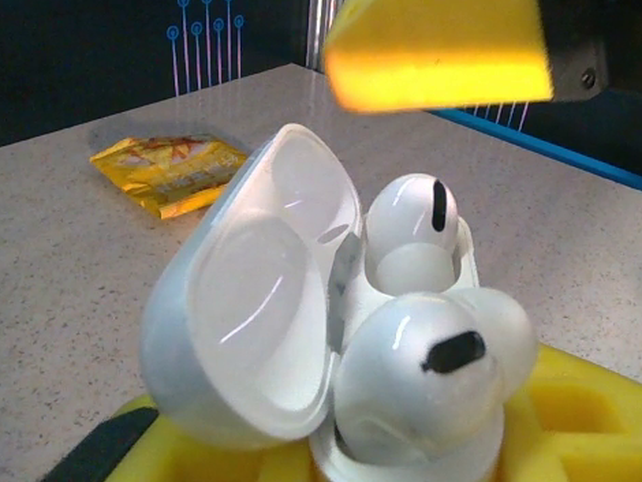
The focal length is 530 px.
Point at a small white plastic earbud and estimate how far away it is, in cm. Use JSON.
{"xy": [421, 380], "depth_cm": 5.0}
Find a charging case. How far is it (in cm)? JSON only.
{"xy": [239, 354], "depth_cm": 4.9}
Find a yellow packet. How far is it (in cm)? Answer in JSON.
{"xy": [175, 176], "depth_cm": 51.0}
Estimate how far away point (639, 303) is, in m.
0.466
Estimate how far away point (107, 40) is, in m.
0.599
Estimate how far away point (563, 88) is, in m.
0.141
